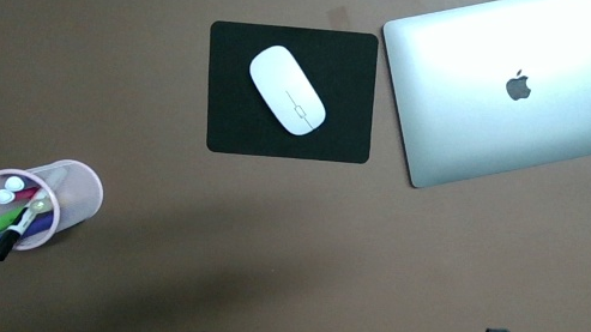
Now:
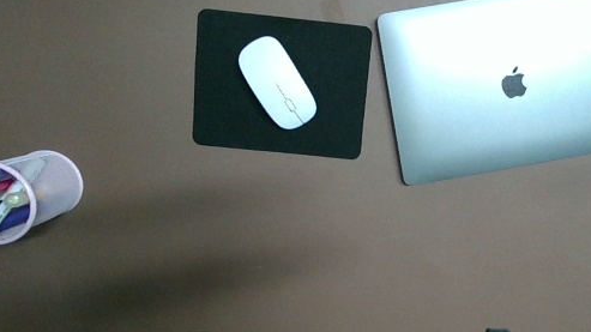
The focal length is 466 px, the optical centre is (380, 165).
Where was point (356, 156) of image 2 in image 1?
[365, 160]
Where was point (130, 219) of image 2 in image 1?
[147, 225]
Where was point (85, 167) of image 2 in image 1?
[105, 175]
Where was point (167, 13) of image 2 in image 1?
[181, 26]
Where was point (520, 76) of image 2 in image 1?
[524, 78]
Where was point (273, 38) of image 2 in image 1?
[283, 48]
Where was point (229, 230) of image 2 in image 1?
[243, 235]
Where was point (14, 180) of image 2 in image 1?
[39, 188]
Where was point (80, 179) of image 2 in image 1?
[100, 186]
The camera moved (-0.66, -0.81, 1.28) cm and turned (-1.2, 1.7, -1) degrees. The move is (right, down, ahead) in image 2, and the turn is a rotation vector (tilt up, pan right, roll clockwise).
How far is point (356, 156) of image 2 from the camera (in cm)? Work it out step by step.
In image 1: (365, 160)
Lens distortion: small
With the camera's turn undone = (365, 160) rotated by (1.2, -1.7, 1) degrees = (351, 150)
Disparity in y = 150 - 156 = -6 px, too small to triangulate
Depth by eye ~ 58.1 cm
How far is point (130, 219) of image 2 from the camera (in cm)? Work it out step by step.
In image 1: (147, 225)
Lens distortion: small
With the camera's turn undone = (147, 225) rotated by (1.2, -1.7, 1) degrees = (129, 212)
Disparity in y = 212 - 219 = -7 px, too small to triangulate
Depth by eye ~ 58.1 cm
